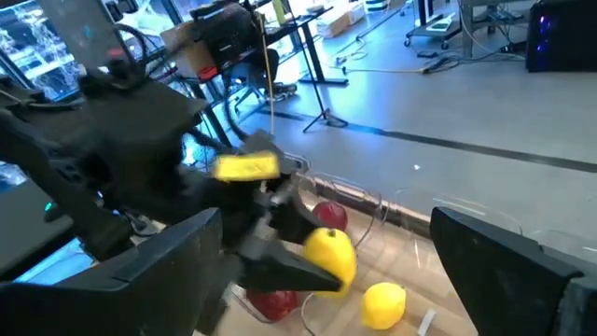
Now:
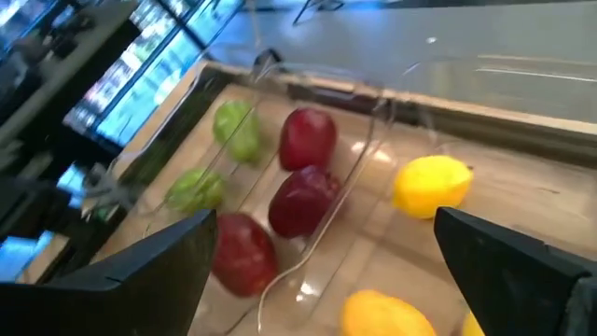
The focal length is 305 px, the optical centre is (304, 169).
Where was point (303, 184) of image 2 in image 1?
hidden
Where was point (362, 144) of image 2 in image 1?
[363, 232]
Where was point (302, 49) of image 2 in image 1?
[308, 153]
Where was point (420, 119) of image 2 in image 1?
[401, 221]
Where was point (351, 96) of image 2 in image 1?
[361, 200]
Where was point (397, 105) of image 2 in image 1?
[389, 211]
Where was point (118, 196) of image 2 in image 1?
hidden
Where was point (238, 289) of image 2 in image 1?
[272, 311]
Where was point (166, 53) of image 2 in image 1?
hidden
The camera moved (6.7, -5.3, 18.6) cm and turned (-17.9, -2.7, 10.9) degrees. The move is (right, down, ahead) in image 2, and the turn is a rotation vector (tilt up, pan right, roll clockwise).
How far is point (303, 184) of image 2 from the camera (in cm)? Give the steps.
In image 1: hidden, so can't triangulate
Depth by eye ≈ 29.5 cm
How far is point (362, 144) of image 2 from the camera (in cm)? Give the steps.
In image 1: (363, 232)
Lens distortion: small
Corrected for the turn = (363, 232) rotated by (17.9, 2.7, -10.9) degrees = (379, 123)
Shift in y = 123 − 144 = -21 px
Pixels from centre = 123 − 169 = -46 px
Depth = (focal length × move down − pixels from centre × move ahead) / shift = (305 × (-5.3) − (-46) × 18.6) / (-21) = (-1616.5 − (-855.6)) / (-21) = -760.9 / (-21) = 36.2 cm
